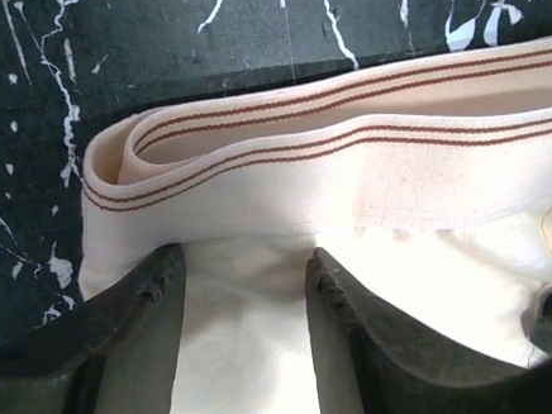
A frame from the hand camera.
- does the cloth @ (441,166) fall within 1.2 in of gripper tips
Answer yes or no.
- no
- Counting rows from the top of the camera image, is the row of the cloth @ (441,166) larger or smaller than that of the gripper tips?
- smaller
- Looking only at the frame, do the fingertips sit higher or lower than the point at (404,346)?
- higher
